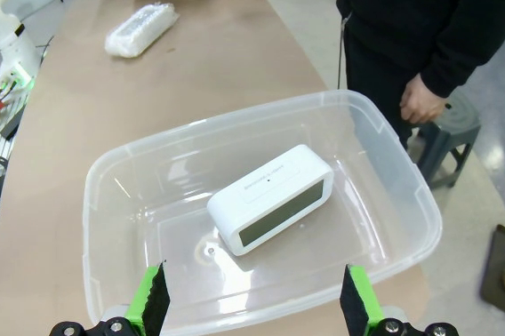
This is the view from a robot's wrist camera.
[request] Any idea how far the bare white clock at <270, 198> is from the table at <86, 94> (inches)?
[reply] Close to 18.1 in.
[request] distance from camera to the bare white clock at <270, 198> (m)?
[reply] 0.319 m or so.
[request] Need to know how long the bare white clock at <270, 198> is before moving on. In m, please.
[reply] close to 0.132 m
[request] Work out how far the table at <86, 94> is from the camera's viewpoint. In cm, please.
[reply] The camera is 57.7 cm from the table at <86, 94>.
